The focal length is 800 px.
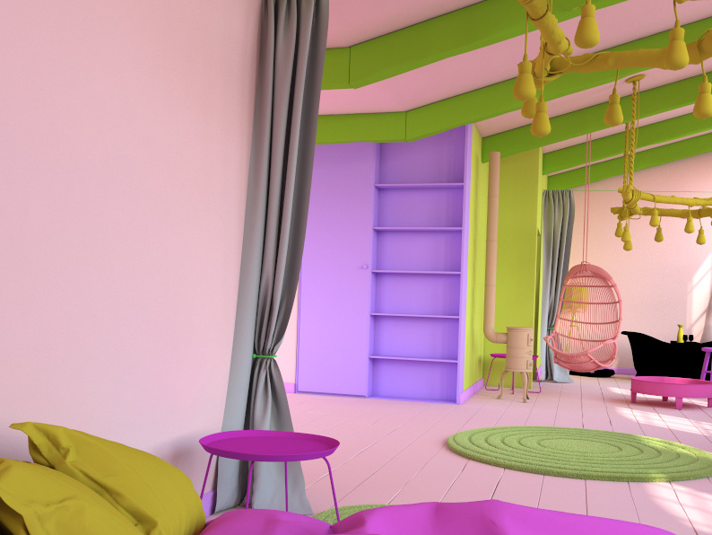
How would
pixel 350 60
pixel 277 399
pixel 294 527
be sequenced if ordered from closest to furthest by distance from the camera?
pixel 294 527
pixel 277 399
pixel 350 60

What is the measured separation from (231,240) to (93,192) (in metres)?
1.22

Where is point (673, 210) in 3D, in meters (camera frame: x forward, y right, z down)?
(9.48, 3.70, -0.66)

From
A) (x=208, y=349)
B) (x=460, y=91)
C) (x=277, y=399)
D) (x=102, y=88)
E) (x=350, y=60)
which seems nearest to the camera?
(x=102, y=88)

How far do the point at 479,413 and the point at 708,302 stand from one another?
6764 mm

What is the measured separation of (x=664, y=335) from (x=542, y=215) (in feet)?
10.4

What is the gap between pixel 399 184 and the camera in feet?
28.6

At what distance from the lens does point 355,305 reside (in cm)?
875

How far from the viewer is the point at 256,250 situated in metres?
4.14

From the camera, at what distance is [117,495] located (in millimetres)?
2122

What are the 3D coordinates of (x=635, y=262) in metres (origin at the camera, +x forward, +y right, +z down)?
(13.20, 4.55, -0.07)

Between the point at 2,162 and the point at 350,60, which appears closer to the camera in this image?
the point at 2,162

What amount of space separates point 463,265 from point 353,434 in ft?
9.29

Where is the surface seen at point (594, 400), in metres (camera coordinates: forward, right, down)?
(9.25, 2.76, 1.54)

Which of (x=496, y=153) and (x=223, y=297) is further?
(x=496, y=153)

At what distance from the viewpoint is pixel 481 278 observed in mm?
10133

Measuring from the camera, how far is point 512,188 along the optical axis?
34.6 ft

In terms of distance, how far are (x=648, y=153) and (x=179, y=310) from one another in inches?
442

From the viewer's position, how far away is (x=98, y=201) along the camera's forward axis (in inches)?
113

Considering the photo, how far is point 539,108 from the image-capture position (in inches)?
163

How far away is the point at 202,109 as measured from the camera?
368 centimetres

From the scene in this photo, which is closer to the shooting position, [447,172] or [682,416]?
[682,416]

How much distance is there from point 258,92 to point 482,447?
2.97m
